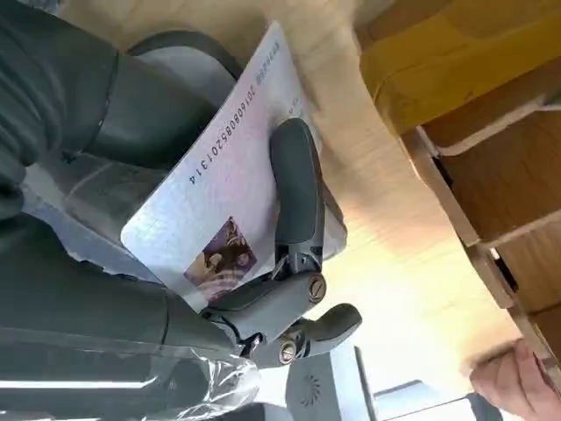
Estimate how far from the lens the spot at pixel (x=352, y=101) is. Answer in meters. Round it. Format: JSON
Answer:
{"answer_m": 0.16}
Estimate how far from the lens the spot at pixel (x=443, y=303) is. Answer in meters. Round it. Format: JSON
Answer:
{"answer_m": 0.31}
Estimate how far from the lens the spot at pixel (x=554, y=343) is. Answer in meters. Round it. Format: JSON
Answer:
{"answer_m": 0.15}
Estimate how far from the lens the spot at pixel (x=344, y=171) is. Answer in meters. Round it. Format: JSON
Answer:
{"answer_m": 0.19}
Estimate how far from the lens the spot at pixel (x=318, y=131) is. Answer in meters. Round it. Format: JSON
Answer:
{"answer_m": 0.17}
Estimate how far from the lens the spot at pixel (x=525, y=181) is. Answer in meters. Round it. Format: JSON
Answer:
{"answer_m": 0.10}
